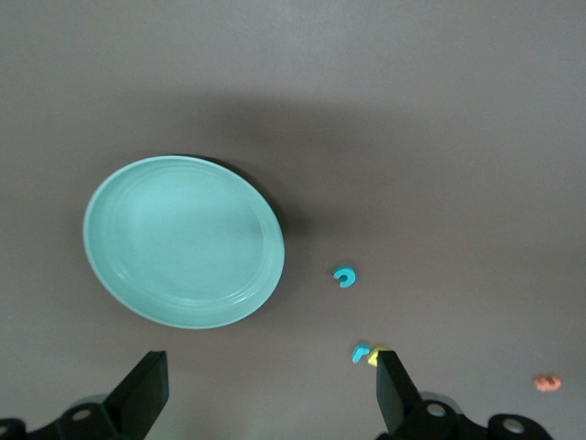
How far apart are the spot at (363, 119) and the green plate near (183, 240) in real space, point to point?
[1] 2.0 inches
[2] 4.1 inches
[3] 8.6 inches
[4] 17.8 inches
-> 3
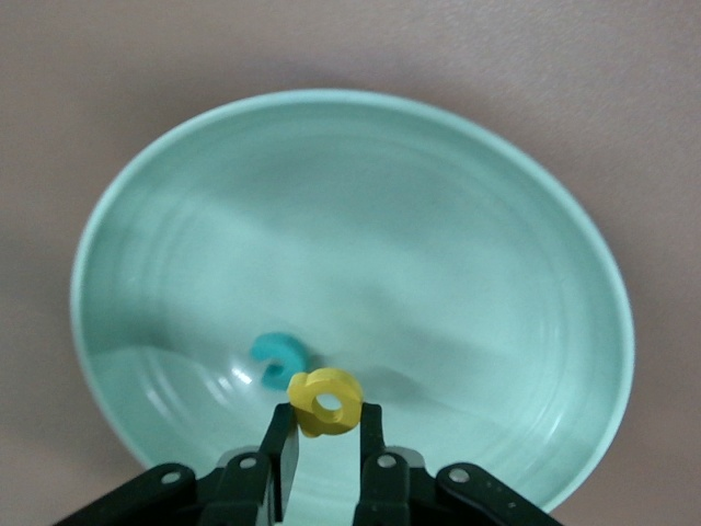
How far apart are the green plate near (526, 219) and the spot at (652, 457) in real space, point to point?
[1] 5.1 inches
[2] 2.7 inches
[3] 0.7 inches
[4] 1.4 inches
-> 1
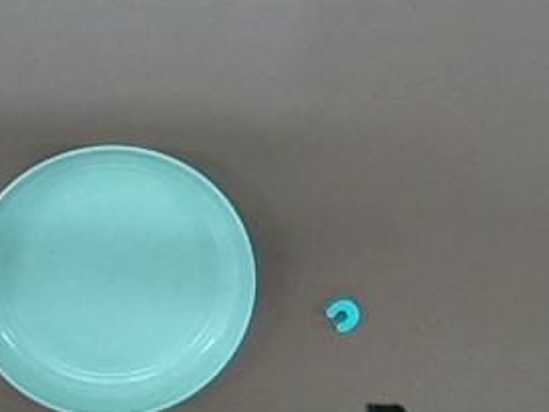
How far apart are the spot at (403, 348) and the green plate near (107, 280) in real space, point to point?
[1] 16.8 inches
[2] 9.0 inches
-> 2
